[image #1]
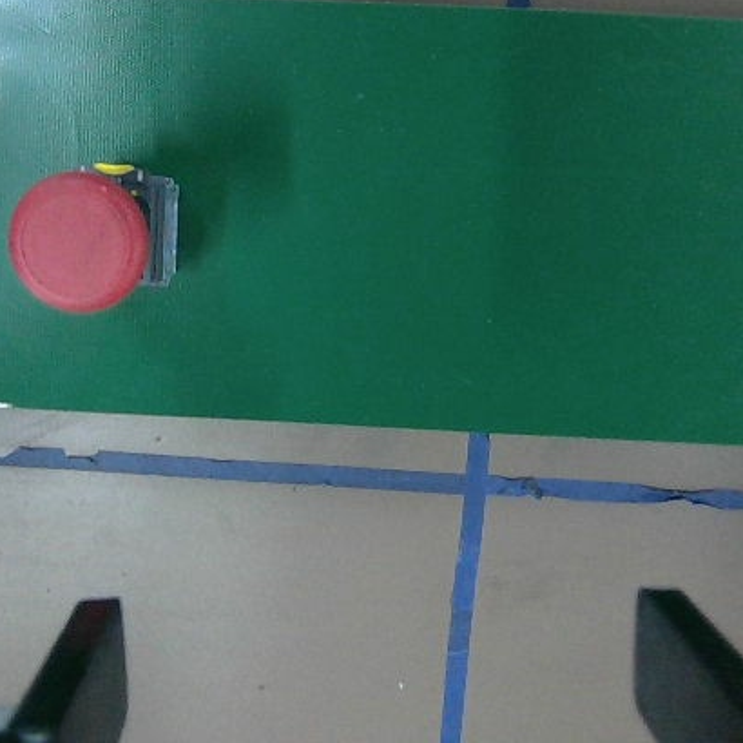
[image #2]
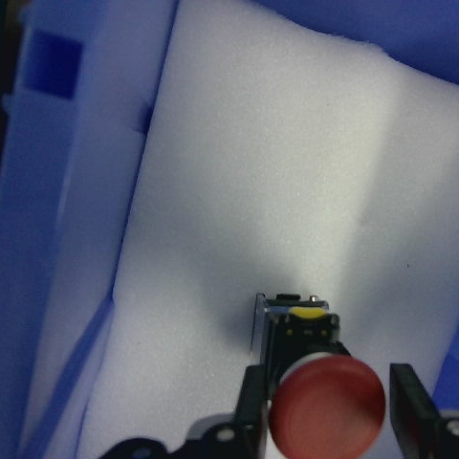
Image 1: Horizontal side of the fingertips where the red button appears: left
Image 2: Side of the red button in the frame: right.
